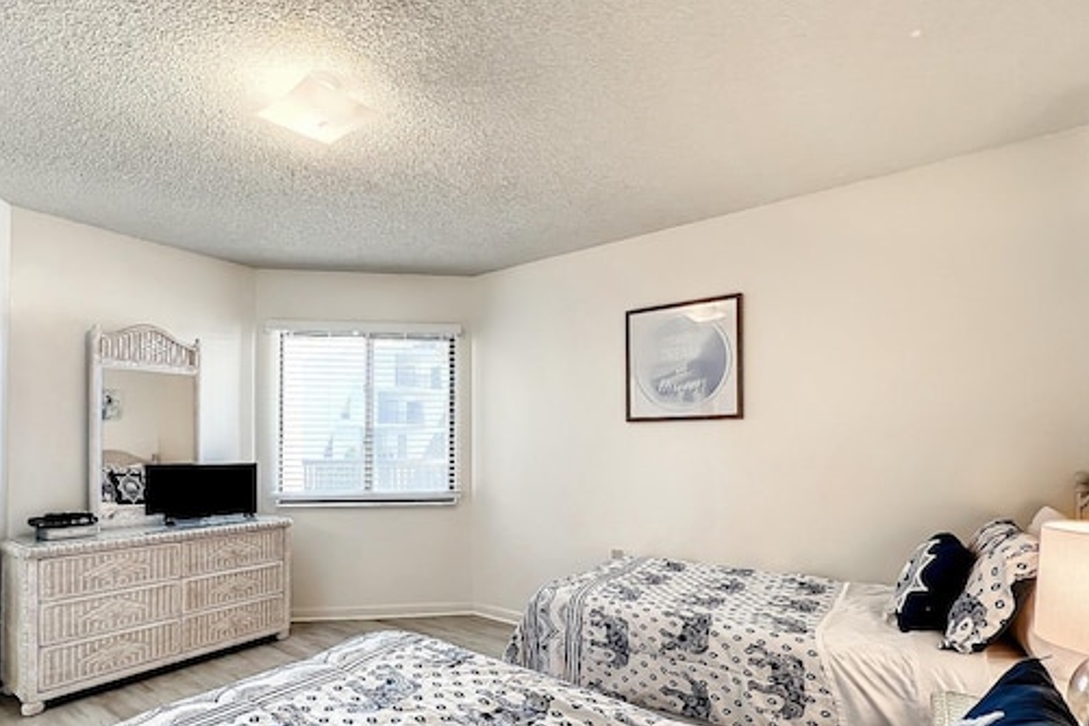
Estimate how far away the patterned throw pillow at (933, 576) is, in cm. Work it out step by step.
Edge pixels: (952, 533), (906, 632)
Physical size ≈ 38.5 cm
Apparent size = sqrt((952 - 906)^2 + (632 - 533)^2) = 109 px
Focal length ≈ 610 px
Distance = focal length * physical size / apparent size = 610 * 38.5 / 109 = 215.5 cm
